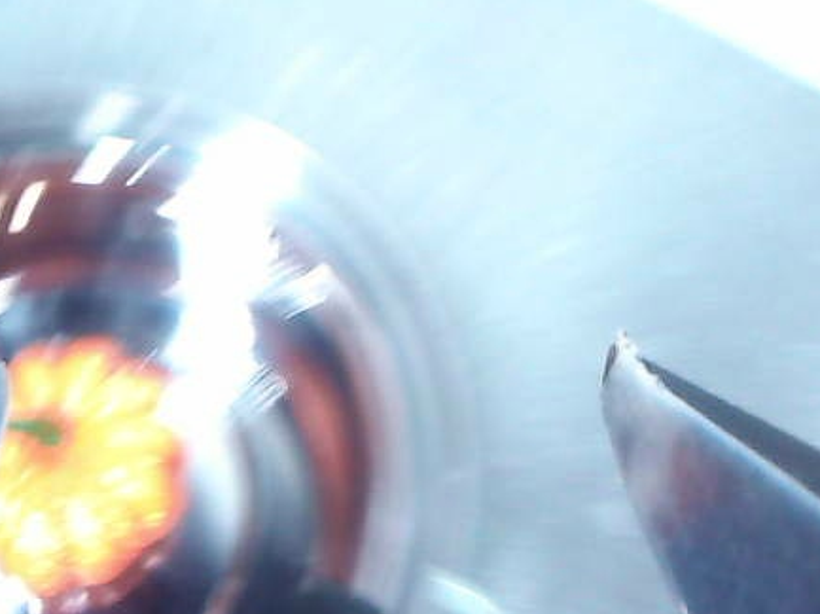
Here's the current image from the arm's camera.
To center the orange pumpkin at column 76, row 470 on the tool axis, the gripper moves 7.3 cm left and 10.5 cm down.
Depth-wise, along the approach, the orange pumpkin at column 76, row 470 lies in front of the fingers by 10.7 cm.
